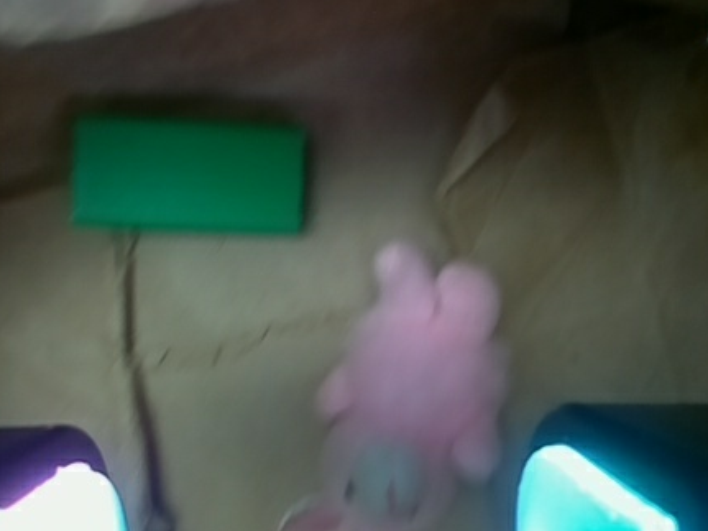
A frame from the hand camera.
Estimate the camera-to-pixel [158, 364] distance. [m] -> Approximately 0.153m
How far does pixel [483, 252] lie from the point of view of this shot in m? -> Approximately 0.158m
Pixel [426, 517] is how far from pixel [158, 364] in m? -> Approximately 0.084m
